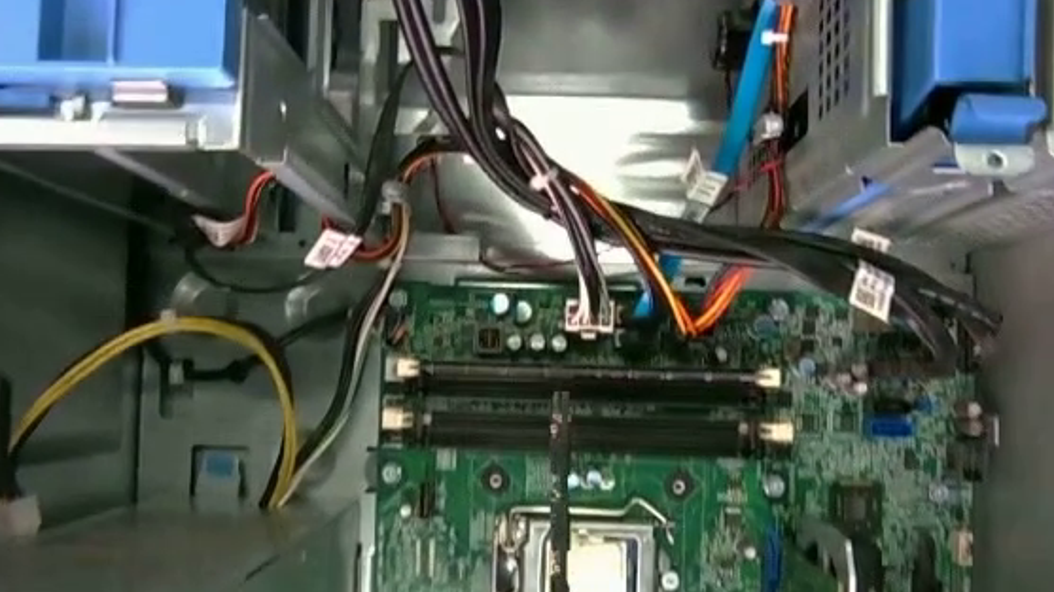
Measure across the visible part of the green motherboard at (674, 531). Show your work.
Real span ~ 24.2 cm
Opposite edges: (377, 515), (971, 548)
Span in pixels = sqrt((971 - 377)**2 + (548 - 515)**2) = 595 px
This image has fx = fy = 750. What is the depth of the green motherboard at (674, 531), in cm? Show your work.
Distance from the camera = focal length * real span / span in pixels = 750 * 24.2 / 595 = 30.5 cm
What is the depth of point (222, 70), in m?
0.162
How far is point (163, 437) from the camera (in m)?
0.327
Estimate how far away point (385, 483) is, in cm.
31.3
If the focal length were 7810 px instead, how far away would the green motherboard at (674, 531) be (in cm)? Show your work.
Distance from the camera = focal length * real span / span in pixels = 7810 * 24.2 / 595 = 317.7 cm
